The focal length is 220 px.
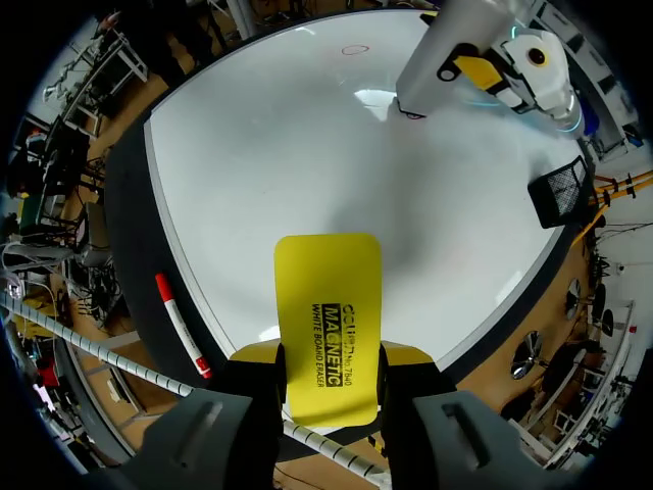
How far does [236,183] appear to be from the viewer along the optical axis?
0.708 ft

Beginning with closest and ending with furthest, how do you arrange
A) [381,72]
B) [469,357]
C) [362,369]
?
[362,369] → [469,357] → [381,72]

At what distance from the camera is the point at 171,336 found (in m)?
0.21

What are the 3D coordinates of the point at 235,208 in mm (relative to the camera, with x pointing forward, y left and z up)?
(214, 104, 44)

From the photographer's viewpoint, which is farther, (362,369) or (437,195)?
(437,195)

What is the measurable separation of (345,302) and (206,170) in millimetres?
237

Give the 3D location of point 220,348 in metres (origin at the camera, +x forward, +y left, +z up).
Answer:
(0.204, 0.126, -0.113)

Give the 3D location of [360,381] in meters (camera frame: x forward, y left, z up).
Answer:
(0.085, -0.013, -0.060)

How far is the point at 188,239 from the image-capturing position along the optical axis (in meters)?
0.21

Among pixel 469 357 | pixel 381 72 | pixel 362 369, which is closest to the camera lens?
pixel 362 369

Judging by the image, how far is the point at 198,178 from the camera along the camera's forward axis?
0.22 metres

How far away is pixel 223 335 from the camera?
0.672ft

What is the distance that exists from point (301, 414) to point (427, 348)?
0.549ft

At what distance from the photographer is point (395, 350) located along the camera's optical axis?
87mm

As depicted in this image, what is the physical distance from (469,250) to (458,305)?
63 millimetres

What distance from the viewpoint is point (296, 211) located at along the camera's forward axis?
21.2 centimetres

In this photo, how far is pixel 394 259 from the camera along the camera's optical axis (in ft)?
0.68

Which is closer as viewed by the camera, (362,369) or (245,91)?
(362,369)

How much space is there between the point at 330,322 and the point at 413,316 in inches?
5.85

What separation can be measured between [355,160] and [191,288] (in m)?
0.23

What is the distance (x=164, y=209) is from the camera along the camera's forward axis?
8.51 inches

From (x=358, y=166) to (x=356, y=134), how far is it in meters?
0.04

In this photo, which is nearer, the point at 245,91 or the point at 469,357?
the point at 469,357
